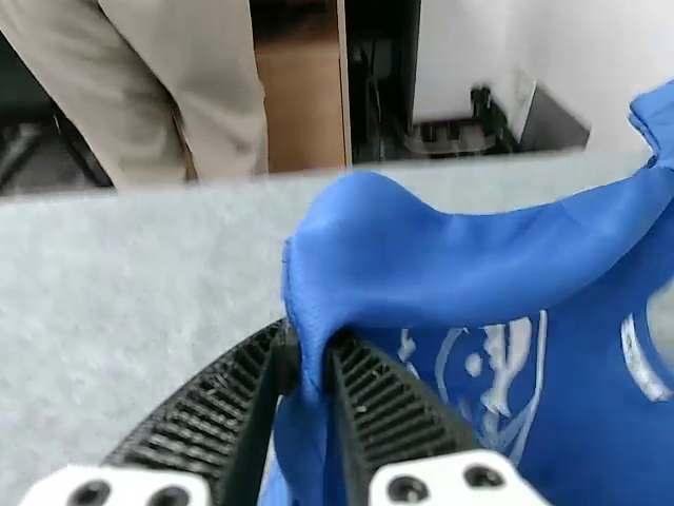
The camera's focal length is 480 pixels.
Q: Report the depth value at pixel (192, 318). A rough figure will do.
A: Approximately 411 millimeters.
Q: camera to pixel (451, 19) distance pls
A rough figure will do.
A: Approximately 1129 millimeters.
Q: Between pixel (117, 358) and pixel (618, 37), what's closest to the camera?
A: Pixel (117, 358).
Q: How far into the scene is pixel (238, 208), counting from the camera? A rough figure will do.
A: Approximately 504 millimeters.
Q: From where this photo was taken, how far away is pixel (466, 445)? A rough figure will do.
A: Approximately 82 millimeters.
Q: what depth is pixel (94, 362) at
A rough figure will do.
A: Approximately 395 millimeters.
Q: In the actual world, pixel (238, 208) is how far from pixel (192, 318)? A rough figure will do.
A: Approximately 141 millimeters.
